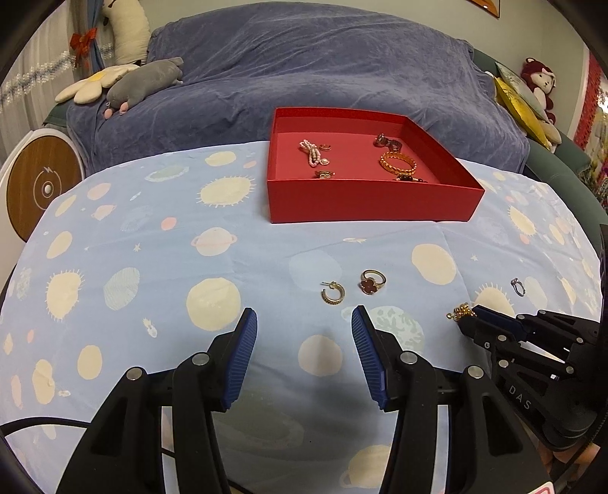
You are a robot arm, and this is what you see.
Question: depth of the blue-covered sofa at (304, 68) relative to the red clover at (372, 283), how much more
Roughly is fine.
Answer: 651mm.

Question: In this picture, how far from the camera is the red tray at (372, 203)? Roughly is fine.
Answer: 216mm.

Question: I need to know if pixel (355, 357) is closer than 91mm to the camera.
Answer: No.

